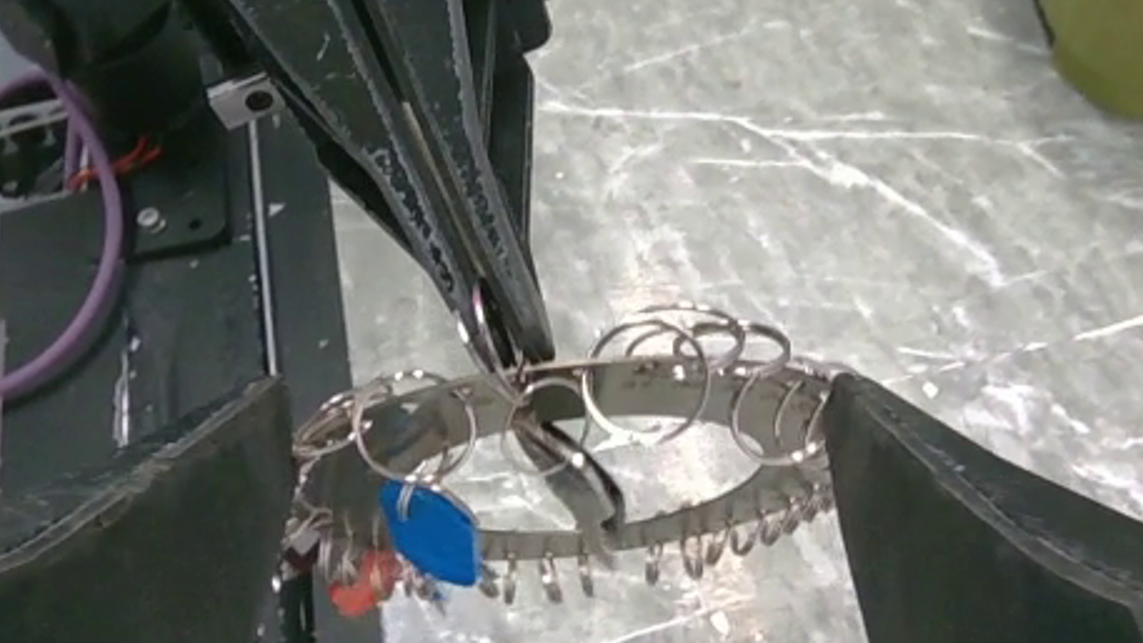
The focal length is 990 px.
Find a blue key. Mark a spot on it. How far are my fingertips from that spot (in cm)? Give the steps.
Where the fingertips would meet: pixel (555, 397), depth ≈ 14.9 cm
Blue key: pixel (436, 531), depth ≈ 19.4 cm
Ahead = object depth - fingertip depth = 19.4 - 14.9 = 4.5 cm
Right of the fingertips ≈ -2.5 cm
Down from the fingertips ≈ 3.2 cm
Distance = √(ahead² + right² + down²) = √(4.5² + (-2.5)² + 3.2²) = 6.1 cm
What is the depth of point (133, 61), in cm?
47.2
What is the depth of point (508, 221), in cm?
17.6
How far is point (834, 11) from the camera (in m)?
0.56
